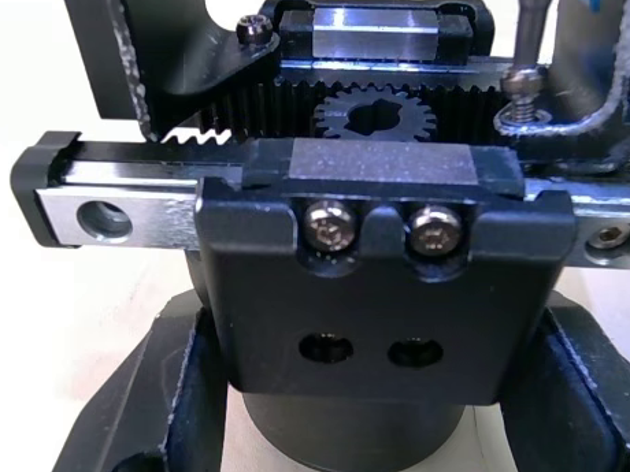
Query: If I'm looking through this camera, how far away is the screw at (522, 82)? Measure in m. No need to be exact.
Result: ~0.07 meters
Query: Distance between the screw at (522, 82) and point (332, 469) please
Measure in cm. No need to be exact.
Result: ~7 centimeters
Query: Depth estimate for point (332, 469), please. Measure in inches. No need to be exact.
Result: ~4 inches
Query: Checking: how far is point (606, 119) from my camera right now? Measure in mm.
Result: ~62 millimeters
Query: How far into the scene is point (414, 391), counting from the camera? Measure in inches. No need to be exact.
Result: ~3 inches
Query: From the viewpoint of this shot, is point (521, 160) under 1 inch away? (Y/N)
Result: N
